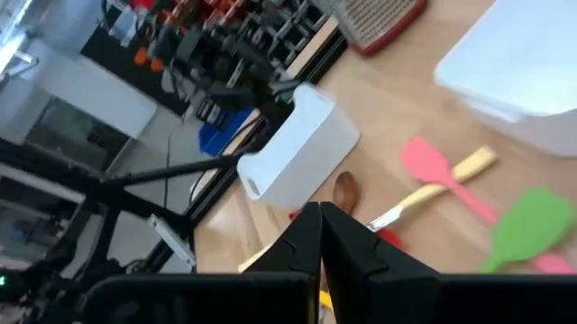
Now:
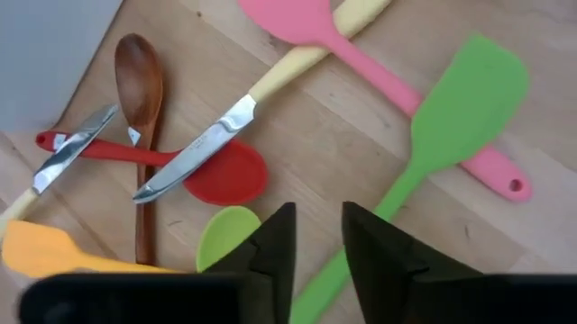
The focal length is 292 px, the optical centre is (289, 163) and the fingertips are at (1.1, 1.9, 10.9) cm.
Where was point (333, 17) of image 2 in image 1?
[451, 171]
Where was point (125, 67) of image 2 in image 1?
[340, 186]
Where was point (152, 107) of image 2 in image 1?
[348, 207]
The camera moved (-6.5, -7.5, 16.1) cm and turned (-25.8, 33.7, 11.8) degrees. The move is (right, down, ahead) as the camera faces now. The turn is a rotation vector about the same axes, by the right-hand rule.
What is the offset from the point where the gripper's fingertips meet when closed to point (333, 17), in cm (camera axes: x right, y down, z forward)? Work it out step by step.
In image 1: (451, 171)
Lens distortion: small
Corrected for the turn = (451, 171) rotated by (25.8, -33.7, -11.8) degrees = (254, 21)
Shift in x = 254 − 333 = -79 px
Pixels from centre = 254 − 289 = -35 px
Depth = (focal length × move right − pixels from centre × move ahead) / shift = (292 × (-6.5) − (-35) × 16.1) / (-79) = (-1898 − (-563.5)) / (-79) = -1334.5 / (-79) = 16.9 cm
Right of the camera = (x − centre x) × depth / focal length = (333 − 289) × 16.9 / 292 = 2.5 cm
Down from the camera = (y − centre y) × depth / focal length = (17 − 163) × 16.9 / 292 = -8.4 cm
Offset = (right, down, depth) − fingertips = (2.5, -8.4, 16.9) − (1.1, 1.9, 10.9) = (1.4, -10.3, 6.0) cm
Would closing now pinch that exact spot? no
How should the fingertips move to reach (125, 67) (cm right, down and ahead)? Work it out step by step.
In image 1: (340, 186)
Lens distortion: small, but there's too little parallax to triangulate reliably
Depth ≈ 21.8 cm
Right of the camera ≈ -12.4 cm
Down from the camera ≈ -7.2 cm
Offset = (right, down, depth) − fingertips = (-12.4, -7.2, 21.8) − (1.1, 1.9, 10.9) = (-13.5, -9.1, 10.9) cm
Would closing now pinch that exact spot? no
